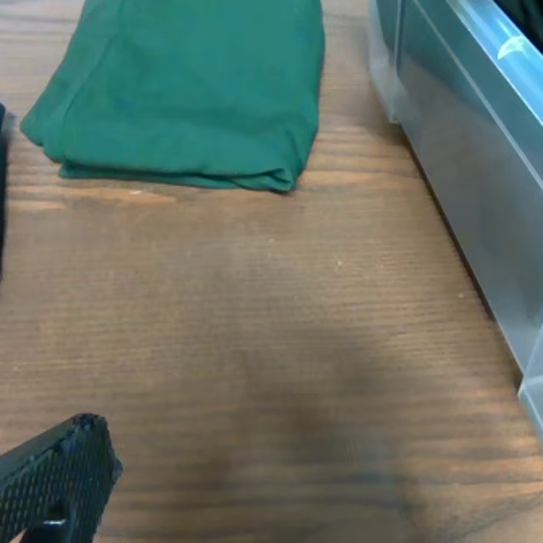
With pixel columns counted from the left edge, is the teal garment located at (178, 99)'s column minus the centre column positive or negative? negative
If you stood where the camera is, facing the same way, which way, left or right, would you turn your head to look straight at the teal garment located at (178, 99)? left
